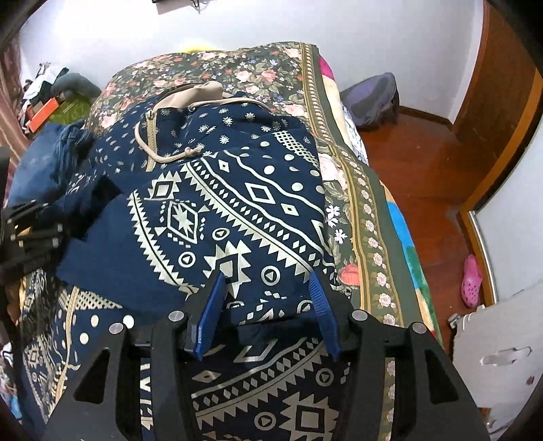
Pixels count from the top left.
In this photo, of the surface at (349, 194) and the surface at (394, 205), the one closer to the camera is the surface at (349, 194).
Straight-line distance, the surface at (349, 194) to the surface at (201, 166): 14.2 cm.
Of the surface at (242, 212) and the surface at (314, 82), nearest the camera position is the surface at (242, 212).
